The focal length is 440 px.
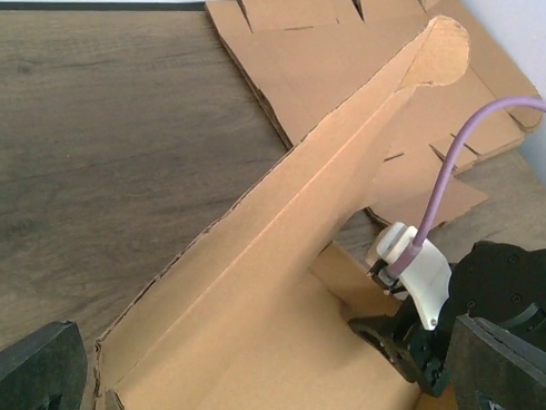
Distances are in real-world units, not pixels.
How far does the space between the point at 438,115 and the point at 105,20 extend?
0.525m

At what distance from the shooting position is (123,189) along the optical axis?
446 mm

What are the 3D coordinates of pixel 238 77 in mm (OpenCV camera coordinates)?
(-47, -174, 587)

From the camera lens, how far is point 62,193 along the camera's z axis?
0.420 metres

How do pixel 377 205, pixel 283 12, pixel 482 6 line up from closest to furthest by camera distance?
pixel 377 205, pixel 283 12, pixel 482 6

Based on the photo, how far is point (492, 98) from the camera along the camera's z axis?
2.627 feet

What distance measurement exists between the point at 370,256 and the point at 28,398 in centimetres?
31.4

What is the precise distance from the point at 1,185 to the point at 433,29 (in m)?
0.388

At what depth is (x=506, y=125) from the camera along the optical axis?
770mm

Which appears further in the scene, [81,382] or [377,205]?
[377,205]

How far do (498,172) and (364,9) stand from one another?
36.6 centimetres

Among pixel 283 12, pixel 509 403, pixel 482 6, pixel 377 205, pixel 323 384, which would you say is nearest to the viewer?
pixel 509 403

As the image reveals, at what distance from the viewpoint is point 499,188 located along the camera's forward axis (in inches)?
27.32

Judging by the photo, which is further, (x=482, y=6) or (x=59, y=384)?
(x=482, y=6)

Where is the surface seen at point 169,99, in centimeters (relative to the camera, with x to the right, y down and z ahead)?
(-12.6, -12.8, 52.4)

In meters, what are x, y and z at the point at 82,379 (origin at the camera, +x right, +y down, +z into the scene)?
(-0.042, 0.038, 0.096)

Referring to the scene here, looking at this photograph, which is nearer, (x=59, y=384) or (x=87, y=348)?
(x=59, y=384)

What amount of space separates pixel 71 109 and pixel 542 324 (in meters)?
0.465

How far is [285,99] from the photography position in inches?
23.07

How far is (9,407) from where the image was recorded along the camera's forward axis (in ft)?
0.227

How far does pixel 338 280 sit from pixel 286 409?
0.137m

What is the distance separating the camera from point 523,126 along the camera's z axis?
2.550 ft

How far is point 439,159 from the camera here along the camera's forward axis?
661 millimetres
